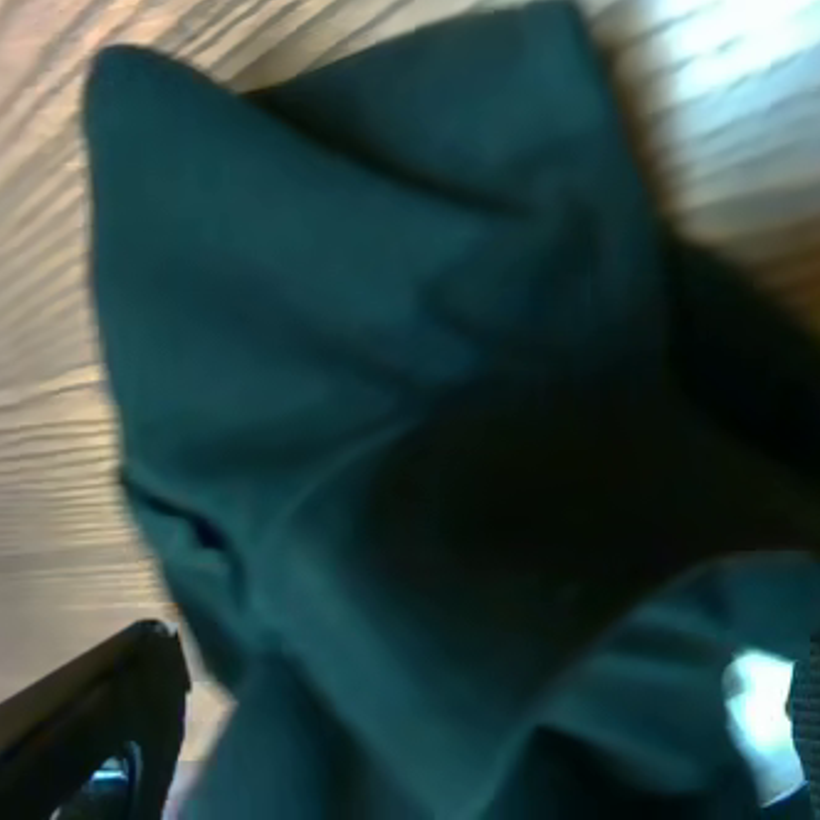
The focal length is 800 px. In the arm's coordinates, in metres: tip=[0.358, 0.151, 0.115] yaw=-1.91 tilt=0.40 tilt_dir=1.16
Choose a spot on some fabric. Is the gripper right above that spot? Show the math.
Fabric: pixel (547, 386)
Spot straight below the gripper: (674, 344)
Offset right in the picture ~ -0.026 m
Offset up in the picture ~ -0.008 m
Picture right, in the arm's axes = (cos(yaw), sin(yaw)) = (cos(-1.91), sin(-1.91)) = (-0.333, -0.943)
Picture up, in the arm's axes = (-sin(yaw), cos(yaw)) = (0.943, -0.333)
Move = offset right * picture right + offset up * picture up = -0.026 * (-0.333, -0.943) + (-0.008) * (0.943, -0.333) = (0.001, 0.027) m
Target = tip + move = (0.358, 0.151) + (0.001, 0.027) = (0.359, 0.178) m
Length of the move = sqrt(0.001**2 + 0.027**2) = 0.027 m
Lined up (within 0.02 m)? 0.027 >= 0.02, so no
